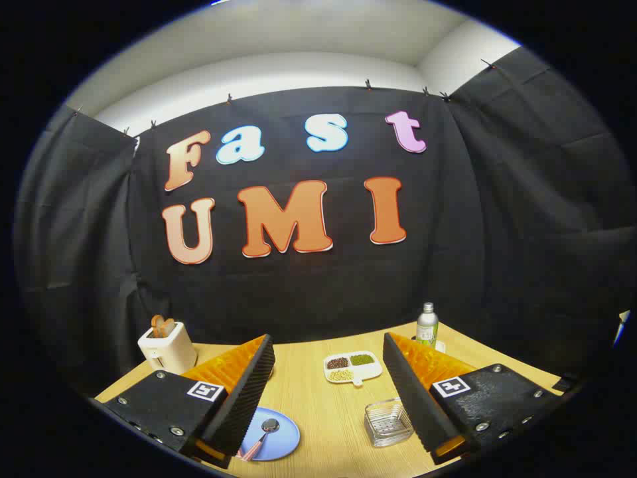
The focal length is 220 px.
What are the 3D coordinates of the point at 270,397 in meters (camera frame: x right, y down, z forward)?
(-0.122, 0.433, 0.377)

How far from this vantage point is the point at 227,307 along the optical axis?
2.587 ft

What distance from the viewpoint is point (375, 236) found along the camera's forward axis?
0.820 m

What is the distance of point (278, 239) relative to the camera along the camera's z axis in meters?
0.796

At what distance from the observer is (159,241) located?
78.4 cm

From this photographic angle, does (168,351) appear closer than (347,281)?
Yes

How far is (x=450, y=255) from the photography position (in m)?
0.828

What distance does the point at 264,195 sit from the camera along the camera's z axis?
796 millimetres

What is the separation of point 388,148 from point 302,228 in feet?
1.785

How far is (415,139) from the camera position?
33.38 inches

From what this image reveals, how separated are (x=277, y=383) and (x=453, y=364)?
54.0 cm

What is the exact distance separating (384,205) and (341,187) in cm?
18.9

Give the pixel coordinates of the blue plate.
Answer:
(285, 438)

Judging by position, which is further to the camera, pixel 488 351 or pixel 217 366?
pixel 488 351

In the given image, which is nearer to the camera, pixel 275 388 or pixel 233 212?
pixel 275 388

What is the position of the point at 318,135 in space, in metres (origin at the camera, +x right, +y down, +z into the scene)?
(-0.003, -0.497, 0.817)

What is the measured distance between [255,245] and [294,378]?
1.780 ft

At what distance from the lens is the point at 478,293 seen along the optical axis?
2.555 feet
